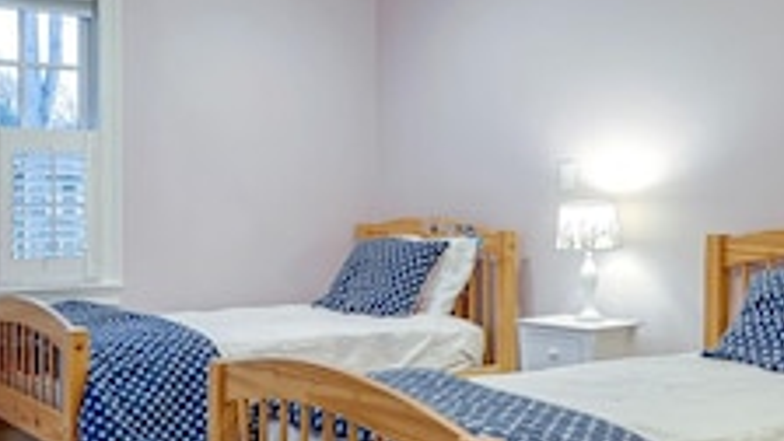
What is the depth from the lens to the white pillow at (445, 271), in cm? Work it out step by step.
Edge pixels: (470, 235), (431, 316)
Real span across the line of sight ≈ 38.5 cm
Span in the image = sqrt((470 - 431)^2 + (316 - 235)^2) = 90 px
Focal length ≈ 1080 px
Distance = focal length * real span / span in the image = 1080 * 38.5 / 90 = 462.0 cm
